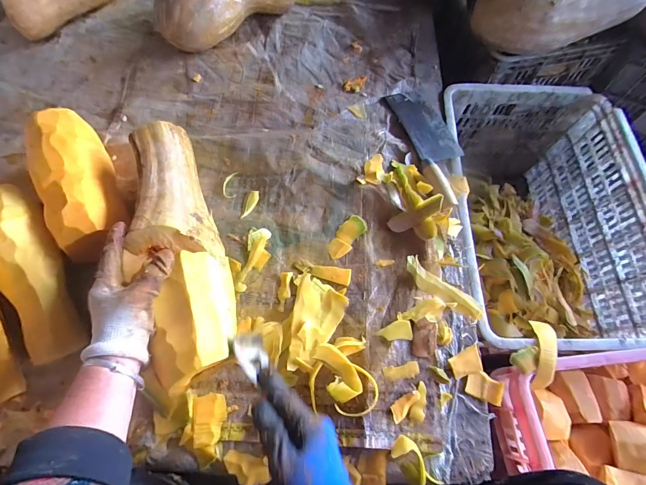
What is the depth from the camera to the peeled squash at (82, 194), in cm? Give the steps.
Edges: (44, 109), (95, 261)
Actual span across the view: about 24.3 cm
Span in the image = sqrt((95 - 44)^2 + (261 - 109)^2) = 160 px
Focal length: about 340 px
Distance from the camera = focal length * actual span / span in the image = 340 * 24.3 / 160 = 51.6 cm
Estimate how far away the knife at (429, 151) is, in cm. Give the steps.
Edges: (388, 95), (457, 204)
Actual span across the view: about 23.5 cm
Span in the image = sqrt((457 - 388)^2 + (204 - 95)^2) = 129 px
Distance from the camera = focal length * actual span / span in the image = 340 * 23.5 / 129 = 61.9 cm
